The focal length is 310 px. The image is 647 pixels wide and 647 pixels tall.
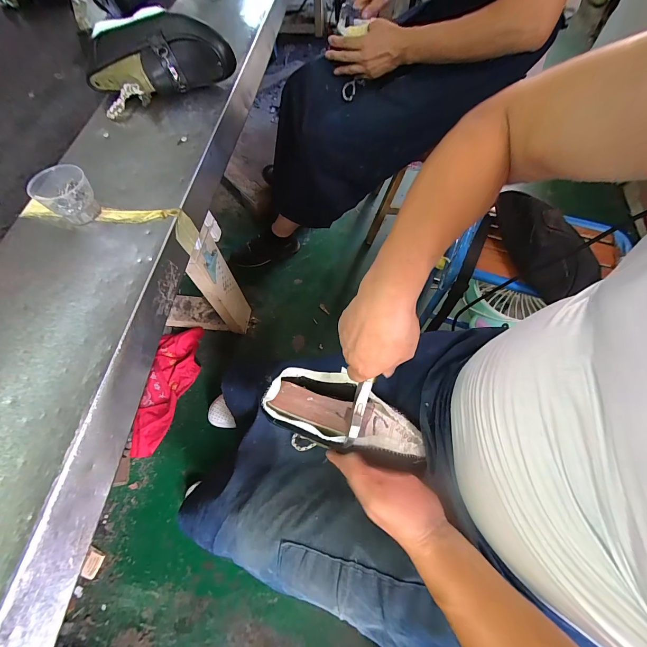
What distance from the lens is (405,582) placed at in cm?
33.7

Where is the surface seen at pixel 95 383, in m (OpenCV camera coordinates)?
(-0.235, 0.062, 0.317)

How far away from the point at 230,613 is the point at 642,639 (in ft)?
2.872

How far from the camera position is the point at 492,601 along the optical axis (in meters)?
0.270

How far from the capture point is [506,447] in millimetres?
278

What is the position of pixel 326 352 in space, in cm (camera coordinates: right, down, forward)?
(1.0, 10.1, 106.3)

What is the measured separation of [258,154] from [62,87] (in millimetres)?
809

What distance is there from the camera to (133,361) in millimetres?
342

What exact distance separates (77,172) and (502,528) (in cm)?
63.1

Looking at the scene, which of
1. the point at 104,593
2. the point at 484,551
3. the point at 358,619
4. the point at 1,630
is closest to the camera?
the point at 1,630

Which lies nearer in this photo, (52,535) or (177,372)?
(52,535)

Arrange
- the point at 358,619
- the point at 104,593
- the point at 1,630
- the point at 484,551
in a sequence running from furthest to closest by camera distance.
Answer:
the point at 104,593
the point at 358,619
the point at 484,551
the point at 1,630

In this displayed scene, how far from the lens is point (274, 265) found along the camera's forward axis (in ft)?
3.987

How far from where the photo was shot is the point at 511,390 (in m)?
0.285

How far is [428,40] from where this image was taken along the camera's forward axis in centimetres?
62.8

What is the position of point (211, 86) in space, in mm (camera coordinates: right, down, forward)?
(-192, -404, 526)

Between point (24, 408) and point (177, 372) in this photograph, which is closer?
point (24, 408)

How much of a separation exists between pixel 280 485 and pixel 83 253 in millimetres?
414

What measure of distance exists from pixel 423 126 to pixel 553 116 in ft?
1.965

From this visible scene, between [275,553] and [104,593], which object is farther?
[104,593]

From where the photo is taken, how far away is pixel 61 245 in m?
0.396

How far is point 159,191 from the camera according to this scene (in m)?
0.437

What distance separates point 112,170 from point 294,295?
70.8cm
